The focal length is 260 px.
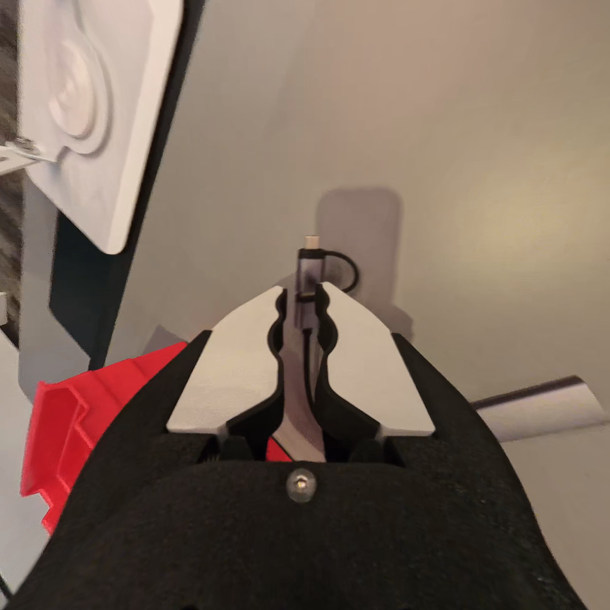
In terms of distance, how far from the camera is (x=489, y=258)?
13.0 cm

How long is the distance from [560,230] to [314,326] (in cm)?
12.8

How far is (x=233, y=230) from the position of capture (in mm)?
190

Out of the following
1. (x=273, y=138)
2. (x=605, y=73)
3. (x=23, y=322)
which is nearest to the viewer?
(x=605, y=73)

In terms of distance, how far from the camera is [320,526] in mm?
44

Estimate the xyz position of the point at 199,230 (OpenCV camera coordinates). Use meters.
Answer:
(-0.084, -0.059, 0.203)

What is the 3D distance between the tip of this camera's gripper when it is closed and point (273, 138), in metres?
0.10

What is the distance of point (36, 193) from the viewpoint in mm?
285

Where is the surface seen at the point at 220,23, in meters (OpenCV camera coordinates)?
(-0.051, -0.169, 0.154)

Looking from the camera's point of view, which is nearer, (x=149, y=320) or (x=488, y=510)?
(x=488, y=510)

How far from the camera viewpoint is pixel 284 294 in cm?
12.3

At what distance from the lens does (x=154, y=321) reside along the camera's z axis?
0.849 feet

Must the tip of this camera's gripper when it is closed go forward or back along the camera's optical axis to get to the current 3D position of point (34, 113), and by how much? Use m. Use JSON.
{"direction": "forward", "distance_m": 0.094}

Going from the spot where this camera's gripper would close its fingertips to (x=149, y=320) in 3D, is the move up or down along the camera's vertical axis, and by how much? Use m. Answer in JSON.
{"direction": "down", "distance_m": 0.025}

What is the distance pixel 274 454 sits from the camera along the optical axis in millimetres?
221

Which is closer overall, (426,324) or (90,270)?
(426,324)

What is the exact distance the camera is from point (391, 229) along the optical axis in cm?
14.5

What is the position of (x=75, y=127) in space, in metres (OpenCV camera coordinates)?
(-0.190, -0.147, 0.212)

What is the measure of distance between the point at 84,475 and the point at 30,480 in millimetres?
307

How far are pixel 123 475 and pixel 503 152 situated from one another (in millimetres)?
178

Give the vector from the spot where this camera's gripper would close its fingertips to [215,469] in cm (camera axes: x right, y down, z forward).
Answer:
(-1.7, 4.1, -9.3)

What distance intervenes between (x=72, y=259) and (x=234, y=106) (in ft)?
0.86

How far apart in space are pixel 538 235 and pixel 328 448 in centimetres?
19.4

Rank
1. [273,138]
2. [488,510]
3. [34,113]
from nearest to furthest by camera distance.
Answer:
[488,510]
[273,138]
[34,113]

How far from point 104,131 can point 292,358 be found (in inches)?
9.31

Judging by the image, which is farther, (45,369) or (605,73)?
(45,369)

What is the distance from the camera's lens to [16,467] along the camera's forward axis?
1.87 meters
